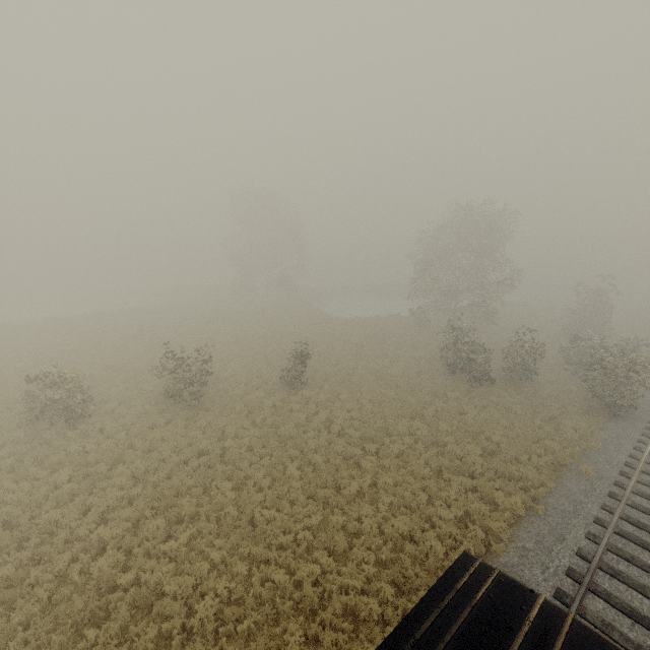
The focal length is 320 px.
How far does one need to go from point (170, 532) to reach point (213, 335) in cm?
2414

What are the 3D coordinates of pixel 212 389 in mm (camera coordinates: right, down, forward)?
(-7138, 4102, 20672)

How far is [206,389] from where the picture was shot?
21.2 meters

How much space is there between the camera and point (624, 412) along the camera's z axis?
65.8 ft

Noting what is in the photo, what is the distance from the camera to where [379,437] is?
16.5 meters

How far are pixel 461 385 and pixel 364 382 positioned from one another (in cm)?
698

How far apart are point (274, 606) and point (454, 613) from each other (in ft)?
24.1

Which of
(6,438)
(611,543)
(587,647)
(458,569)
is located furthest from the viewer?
(6,438)

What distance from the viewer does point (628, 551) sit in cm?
1037

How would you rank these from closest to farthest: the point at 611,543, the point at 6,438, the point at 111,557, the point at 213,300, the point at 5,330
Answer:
the point at 111,557 < the point at 611,543 < the point at 6,438 < the point at 5,330 < the point at 213,300

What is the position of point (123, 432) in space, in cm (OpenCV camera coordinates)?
(-992, 527, 1599)

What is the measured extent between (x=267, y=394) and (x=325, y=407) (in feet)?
12.7

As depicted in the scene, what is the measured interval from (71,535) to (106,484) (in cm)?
208

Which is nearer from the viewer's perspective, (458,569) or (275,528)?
(458,569)

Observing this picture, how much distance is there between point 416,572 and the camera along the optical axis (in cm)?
1007

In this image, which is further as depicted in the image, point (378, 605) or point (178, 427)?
point (178, 427)

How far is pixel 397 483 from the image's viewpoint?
45.9 feet

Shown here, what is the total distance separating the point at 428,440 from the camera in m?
16.7

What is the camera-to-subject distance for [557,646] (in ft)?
11.6

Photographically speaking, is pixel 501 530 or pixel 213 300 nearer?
pixel 501 530

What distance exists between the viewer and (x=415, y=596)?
9.15 m

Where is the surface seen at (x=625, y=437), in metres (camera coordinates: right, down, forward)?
(15.91, 5.95, 17.23)
